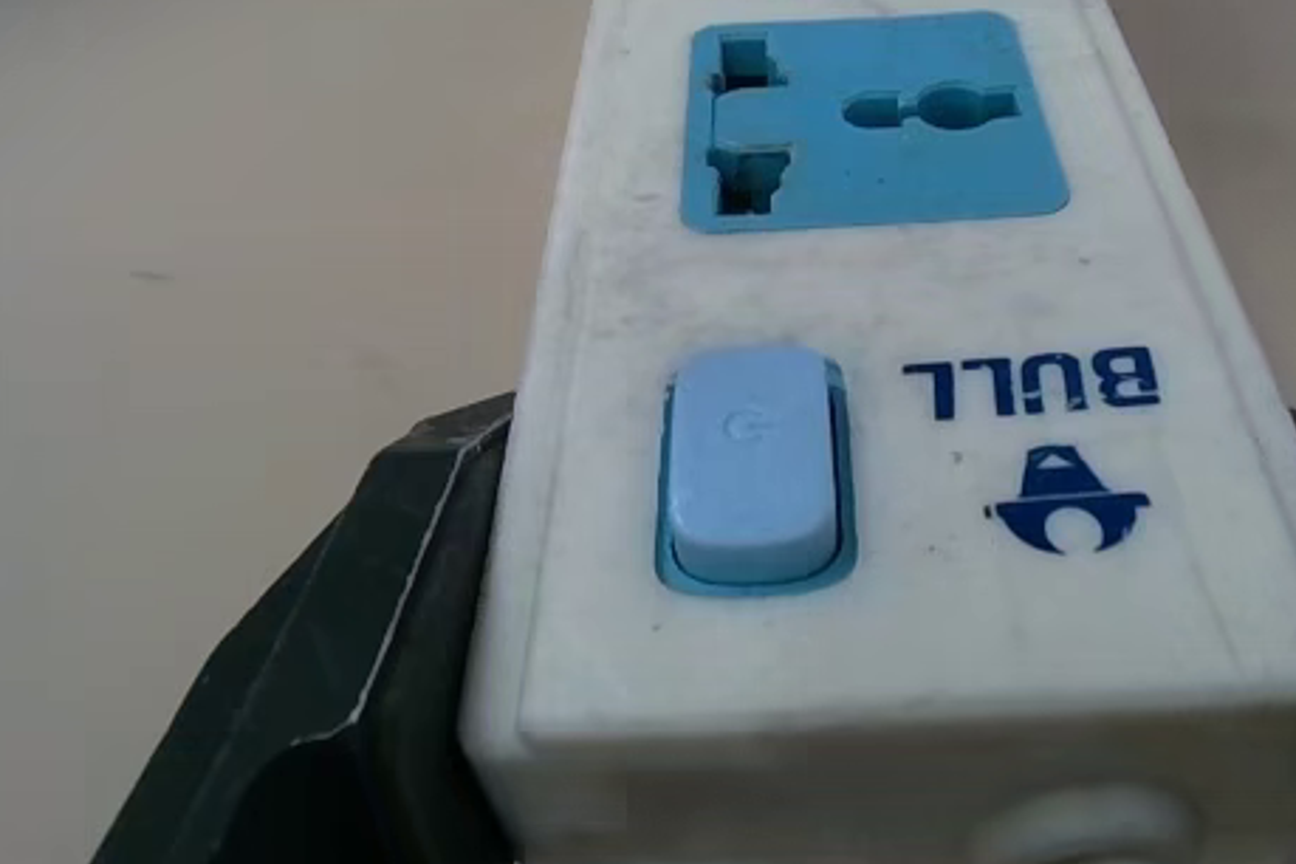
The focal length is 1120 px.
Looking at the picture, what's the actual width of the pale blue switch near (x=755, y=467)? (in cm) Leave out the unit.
1.0
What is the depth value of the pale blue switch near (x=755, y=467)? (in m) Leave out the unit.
0.068
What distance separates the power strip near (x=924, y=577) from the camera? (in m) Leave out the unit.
0.067
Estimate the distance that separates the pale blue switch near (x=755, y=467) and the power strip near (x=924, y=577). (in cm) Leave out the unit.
1.2
